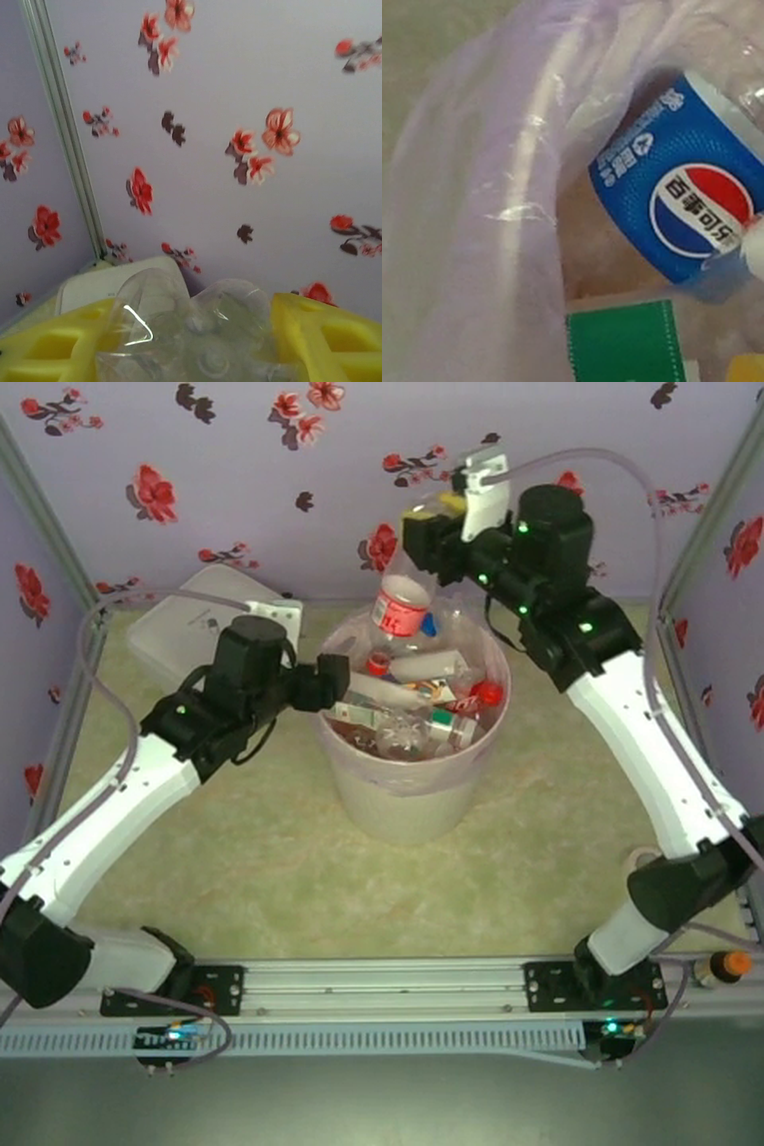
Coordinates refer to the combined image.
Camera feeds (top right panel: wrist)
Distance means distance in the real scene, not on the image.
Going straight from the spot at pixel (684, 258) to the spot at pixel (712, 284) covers 0.011m.
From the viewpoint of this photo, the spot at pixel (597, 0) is 0.134m away.
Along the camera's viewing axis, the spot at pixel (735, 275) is 0.206m out.
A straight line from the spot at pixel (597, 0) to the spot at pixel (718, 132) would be 0.077m long.
